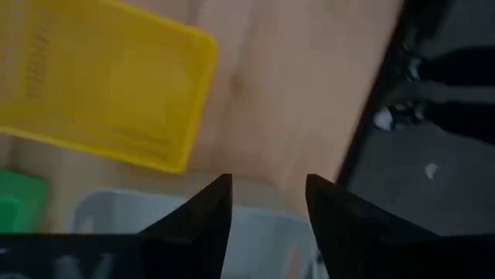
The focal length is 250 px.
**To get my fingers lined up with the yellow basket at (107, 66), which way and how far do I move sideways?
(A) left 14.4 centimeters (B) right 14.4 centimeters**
(A) left 14.4 centimeters

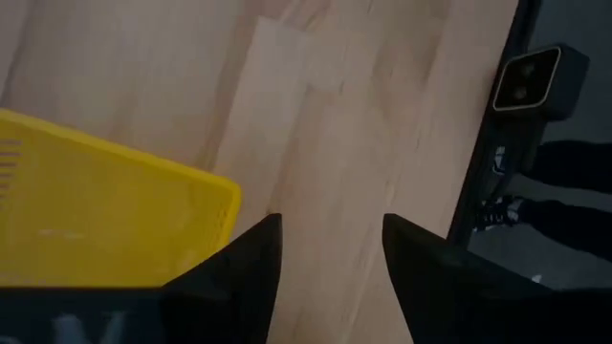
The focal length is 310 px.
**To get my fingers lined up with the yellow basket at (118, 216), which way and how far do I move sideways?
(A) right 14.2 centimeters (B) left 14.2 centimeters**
(B) left 14.2 centimeters

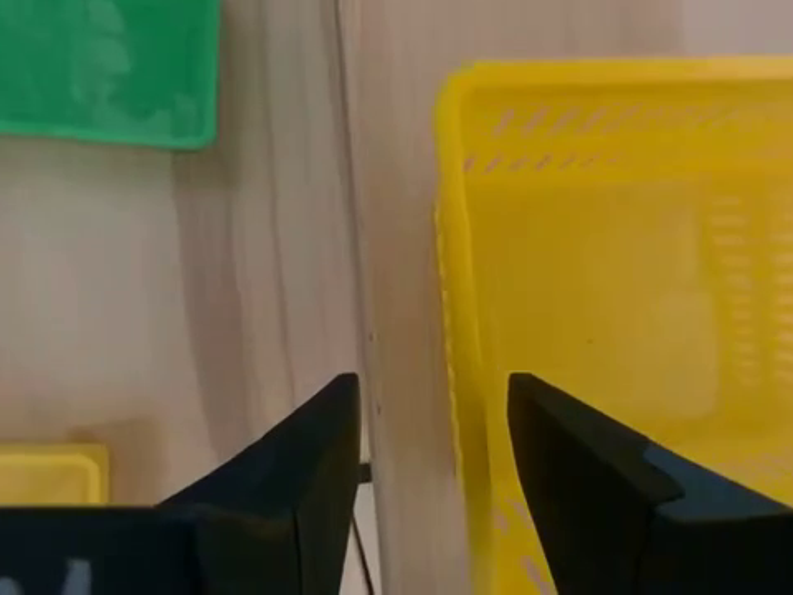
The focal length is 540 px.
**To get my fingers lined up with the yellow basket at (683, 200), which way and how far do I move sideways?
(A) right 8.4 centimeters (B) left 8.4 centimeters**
(A) right 8.4 centimeters

